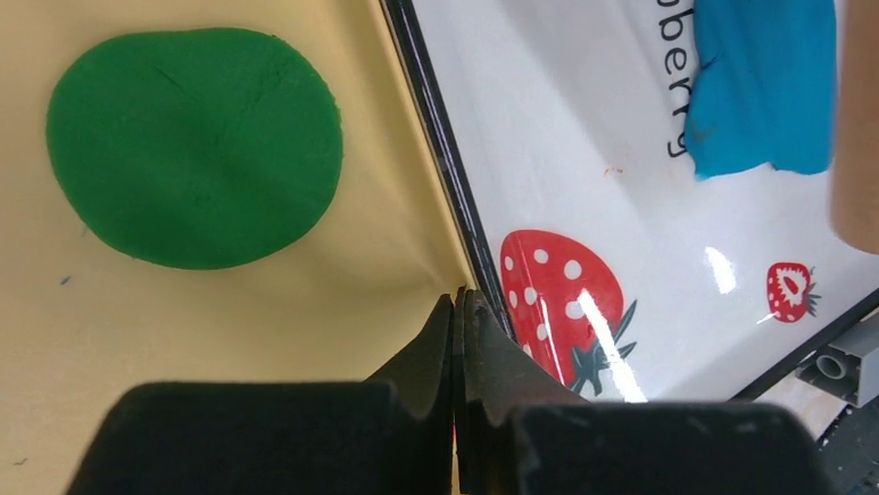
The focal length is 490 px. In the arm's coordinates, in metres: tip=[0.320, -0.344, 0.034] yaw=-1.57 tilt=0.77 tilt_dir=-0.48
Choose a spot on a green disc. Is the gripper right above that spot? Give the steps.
Green disc: pixel (195, 146)
Going straight down, the gripper lands at: (448, 292)
Gap right in the picture: about -0.068 m
Gap up in the picture: about 0.047 m
Picture right, in the arm's axes = (cos(yaw), sin(yaw)) = (cos(-1.57), sin(-1.57)) = (0.001, -1.000)
Picture up, in the arm's axes = (-sin(yaw), cos(yaw)) = (1.000, 0.001)
Move = gap right * picture right + gap up * picture up = -0.068 * (0.001, -1.000) + 0.047 * (1.000, 0.001) = (0.047, 0.068) m
Goal = tip + move = (0.320, -0.344) + (0.047, 0.068) = (0.367, -0.276) m
Distance to move = sqrt(0.047^2 + 0.068^2) = 0.083 m
Lined up (within 0.02 m)? 0.083 >= 0.02, so no
